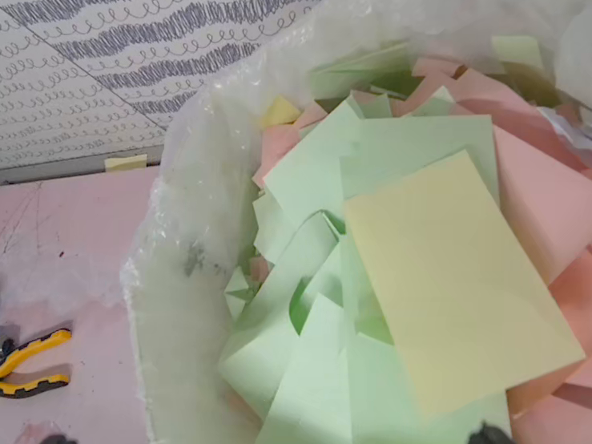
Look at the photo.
Q: A pointer held at the used sticky note at (x=302, y=433) should indicate the yellow sticky note at (x=473, y=316). Which way in the image does it aim horizontally, left or right?
A: Right.
Q: Mirror the photo across its vertical centre line. From the yellow sticky note at (x=473, y=316), which way is the used sticky note at (x=302, y=433) now, right or left?
A: Right.
